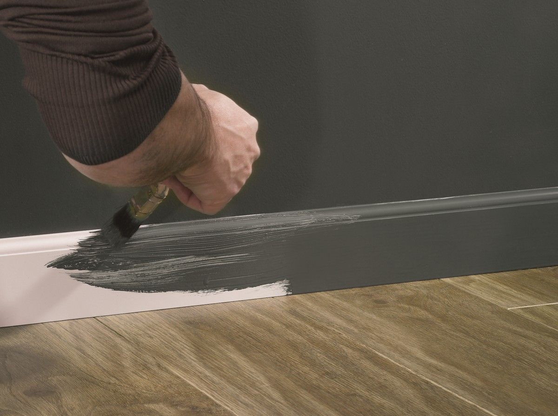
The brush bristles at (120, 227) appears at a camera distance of 759 mm.
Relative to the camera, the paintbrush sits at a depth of 728 mm.
